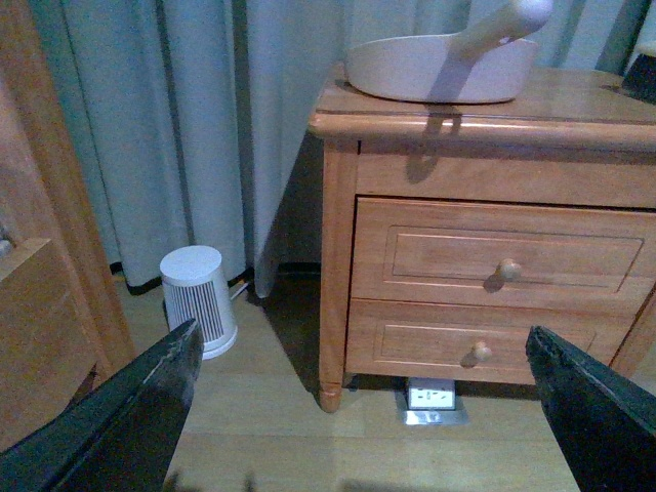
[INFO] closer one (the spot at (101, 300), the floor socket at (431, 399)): the spot at (101, 300)
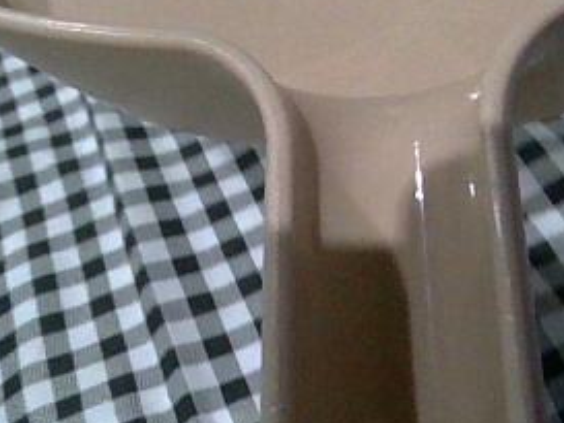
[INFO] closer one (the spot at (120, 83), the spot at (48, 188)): the spot at (120, 83)
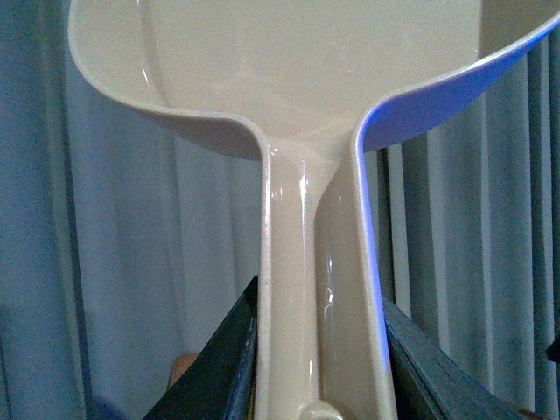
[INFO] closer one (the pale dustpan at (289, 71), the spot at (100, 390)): the pale dustpan at (289, 71)
